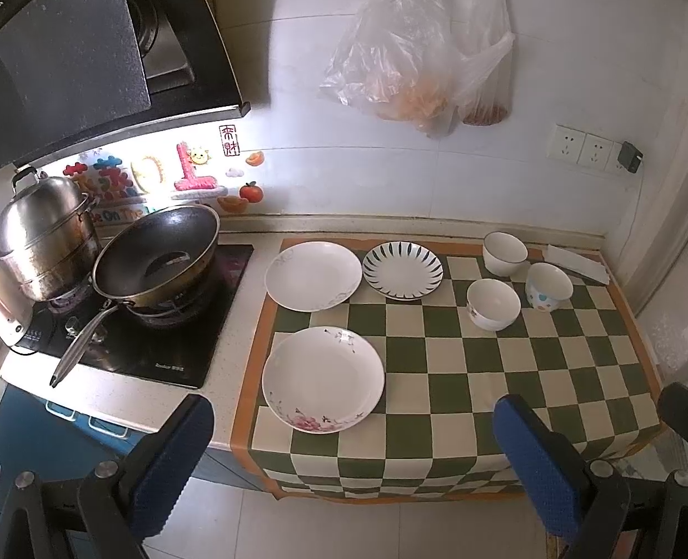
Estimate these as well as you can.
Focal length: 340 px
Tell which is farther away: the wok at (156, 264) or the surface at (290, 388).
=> the wok at (156, 264)
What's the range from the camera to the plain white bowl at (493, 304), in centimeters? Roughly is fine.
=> 64 centimeters
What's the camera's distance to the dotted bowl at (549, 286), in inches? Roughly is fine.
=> 26 inches
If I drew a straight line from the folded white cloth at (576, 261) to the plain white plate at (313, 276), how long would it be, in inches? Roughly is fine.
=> 26 inches
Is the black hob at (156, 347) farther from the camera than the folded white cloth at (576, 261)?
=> no
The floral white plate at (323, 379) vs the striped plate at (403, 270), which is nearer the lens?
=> the floral white plate
